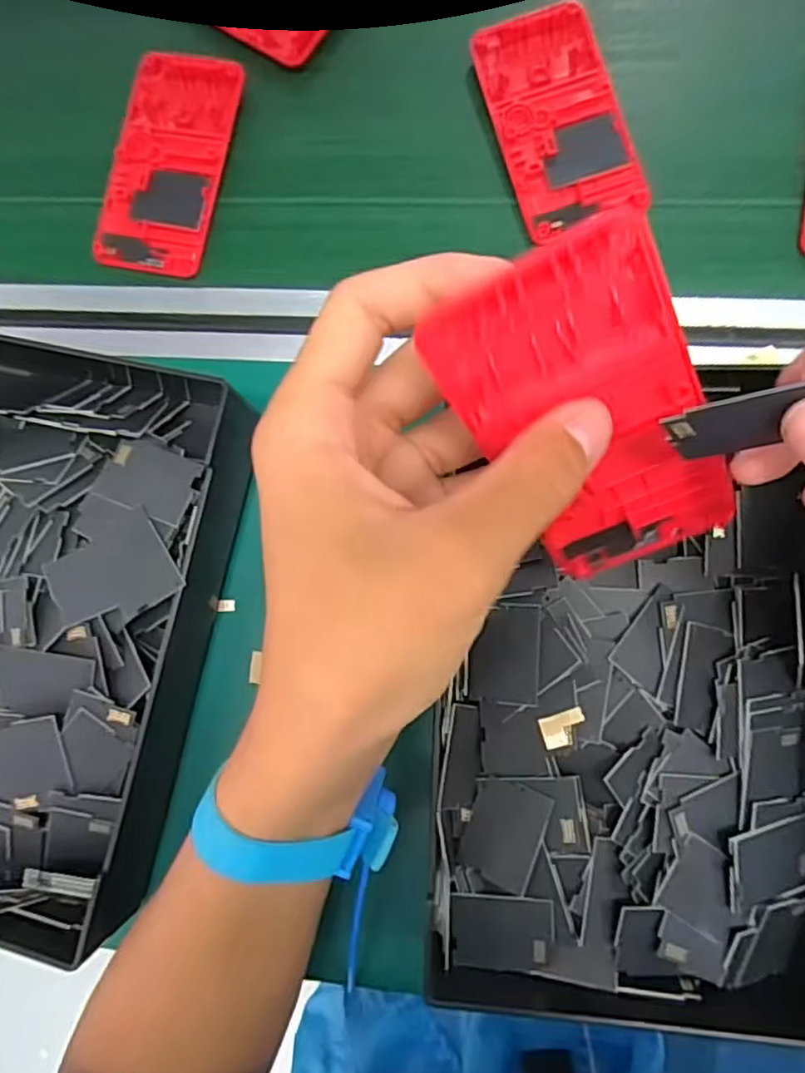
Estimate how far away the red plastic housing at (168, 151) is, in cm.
36.4
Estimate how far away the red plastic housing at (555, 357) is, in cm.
19.8
